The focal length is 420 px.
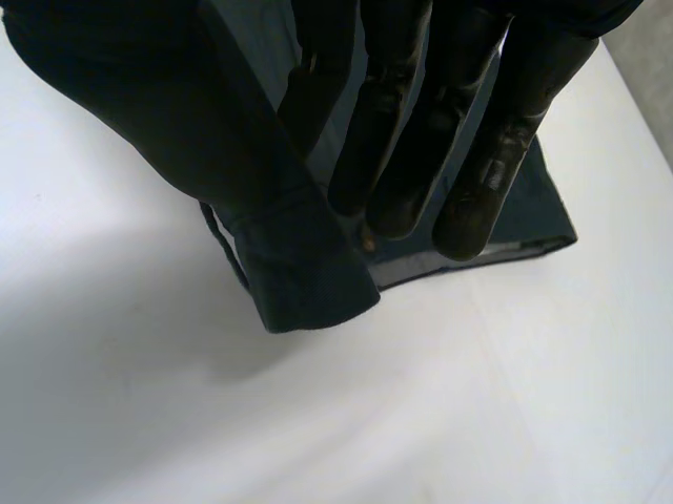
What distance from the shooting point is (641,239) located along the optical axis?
539 mm

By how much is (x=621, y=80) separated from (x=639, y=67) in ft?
0.087

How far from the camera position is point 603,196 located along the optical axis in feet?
1.750

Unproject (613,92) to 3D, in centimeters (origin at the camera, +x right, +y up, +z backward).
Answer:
(42.8, 23.8, -62.5)

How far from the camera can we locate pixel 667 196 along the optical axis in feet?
1.980

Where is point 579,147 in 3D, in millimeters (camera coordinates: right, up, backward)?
(325, 133, -540)

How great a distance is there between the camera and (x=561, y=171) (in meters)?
0.511

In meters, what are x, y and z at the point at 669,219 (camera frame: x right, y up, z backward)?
(0.481, 0.041, -0.587)

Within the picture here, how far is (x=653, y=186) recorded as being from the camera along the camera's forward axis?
596mm

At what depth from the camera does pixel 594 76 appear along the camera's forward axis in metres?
0.611

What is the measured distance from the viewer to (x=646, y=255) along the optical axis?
20.97 inches

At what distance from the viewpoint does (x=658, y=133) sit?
25.19 inches

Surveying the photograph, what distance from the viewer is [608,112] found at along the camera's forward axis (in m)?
0.599
